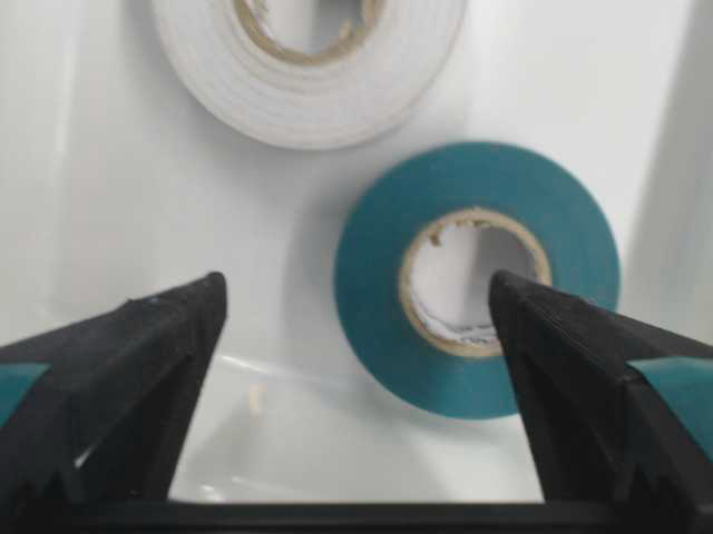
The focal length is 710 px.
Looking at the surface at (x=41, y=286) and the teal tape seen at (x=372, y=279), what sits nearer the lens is the teal tape seen at (x=372, y=279).
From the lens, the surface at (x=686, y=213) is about 19 cm away.
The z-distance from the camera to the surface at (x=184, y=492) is 21 cm.
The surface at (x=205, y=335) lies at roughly 15 cm from the camera.
